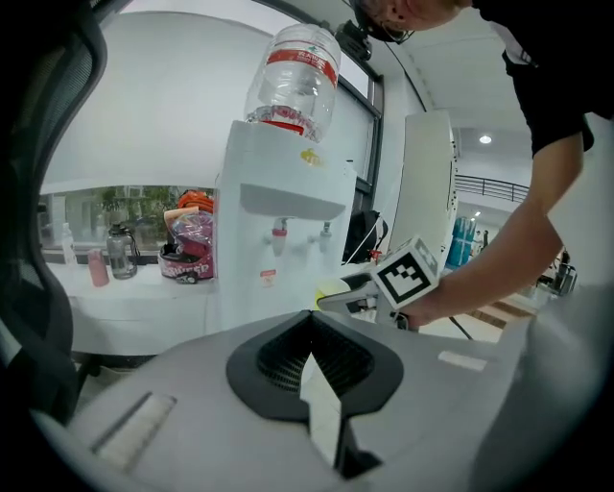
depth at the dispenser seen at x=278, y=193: 23.1 centimeters
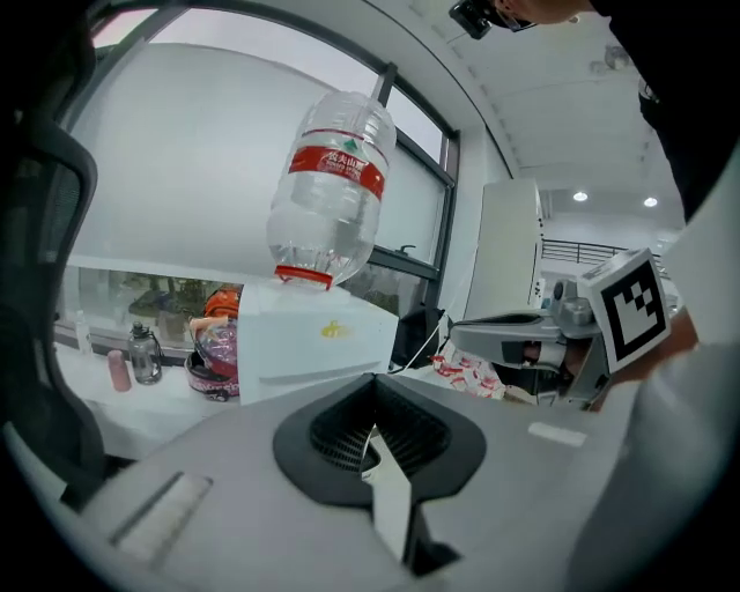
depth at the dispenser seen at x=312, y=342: 24.5 centimeters
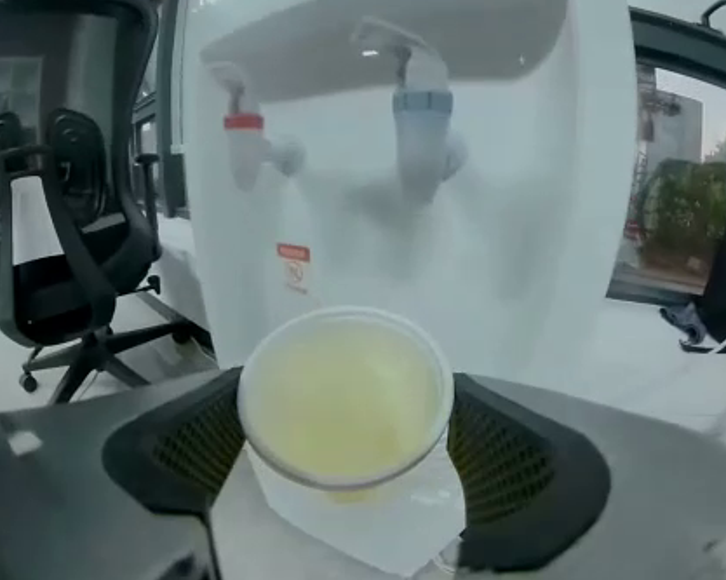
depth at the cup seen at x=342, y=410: 8.5 centimeters
